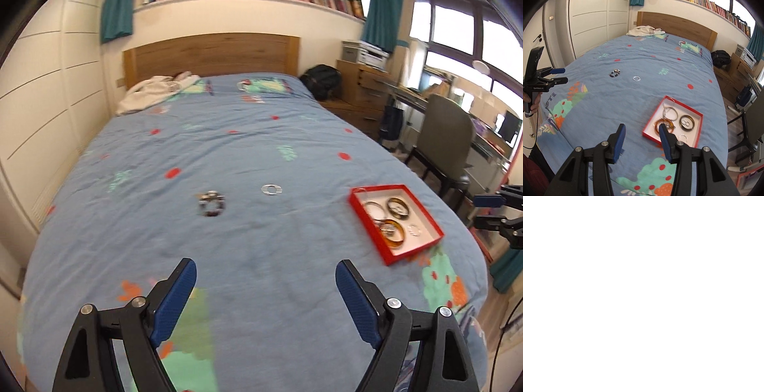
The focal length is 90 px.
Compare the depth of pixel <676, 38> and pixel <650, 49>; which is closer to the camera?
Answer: Pixel <650, 49>.
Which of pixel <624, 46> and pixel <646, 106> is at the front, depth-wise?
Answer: Pixel <646, 106>.
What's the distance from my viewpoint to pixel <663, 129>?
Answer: Roughly 103 mm.
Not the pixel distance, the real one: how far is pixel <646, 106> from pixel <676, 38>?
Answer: Roughly 1330 mm.
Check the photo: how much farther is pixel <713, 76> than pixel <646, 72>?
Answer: Roughly 158 mm.
